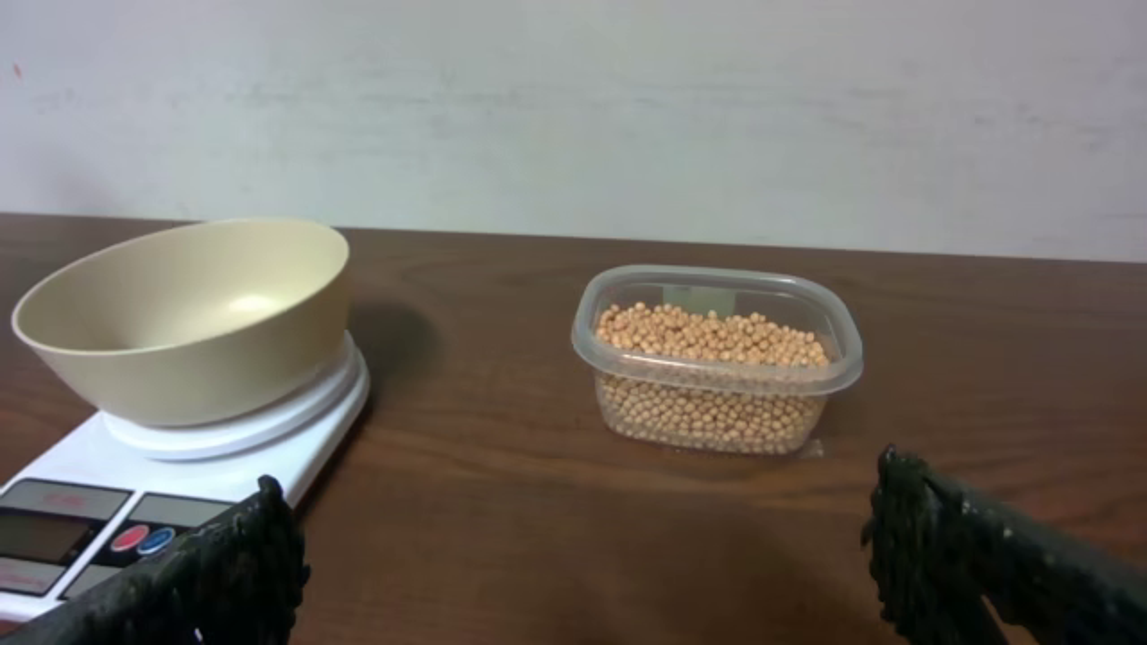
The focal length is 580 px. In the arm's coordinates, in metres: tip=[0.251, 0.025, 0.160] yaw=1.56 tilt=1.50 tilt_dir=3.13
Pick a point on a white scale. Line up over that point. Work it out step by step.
White scale: at (129, 482)
Going straight down, the gripper lands: below the image
Offset right in the image ≈ -0.230 m
Offset up in the image ≈ 0.157 m
Image right, in the arm's axes = (cos(yaw), sin(yaw)) = (cos(1.56), sin(1.56)) = (0.011, 1.000)
Image up, in the arm's axes = (-sin(yaw), cos(yaw)) = (-1.000, 0.011)
Move = offset right × image right + offset up × image up = -0.230 × (0.011, 1.000) + 0.157 × (-1.000, 0.011) = (-0.160, -0.228) m
Target = tip + move = (0.251, 0.025) + (-0.160, -0.228) = (0.091, -0.203) m
Length of the move = √((-0.160)² + (-0.228)²) = 0.279 m
Lined up before the move (within 0.02 m)? 0.279 ≥ 0.02, so no
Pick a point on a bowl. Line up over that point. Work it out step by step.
Bowl: at (185, 323)
Going straight down, the gripper lands: below the image
Offset right in the image ≈ -0.259 m
Offset up in the image ≈ 0.272 m
Image right, in the arm's axes = (cos(yaw), sin(yaw)) = (cos(1.56), sin(1.56)) = (0.011, 1.000)
Image up, in the arm's axes = (-sin(yaw), cos(yaw)) = (-1.000, 0.011)
Move = offset right × image right + offset up × image up = -0.259 × (0.011, 1.000) + 0.272 × (-1.000, 0.011) = (-0.275, -0.256) m
Target = tip + move = (0.251, 0.025) + (-0.275, -0.256) = (-0.024, -0.231) m
Length of the move = √((-0.275)² + (-0.256)²) = 0.376 m
Lined up before the move (within 0.02 m)? 0.376 ≥ 0.02, so no
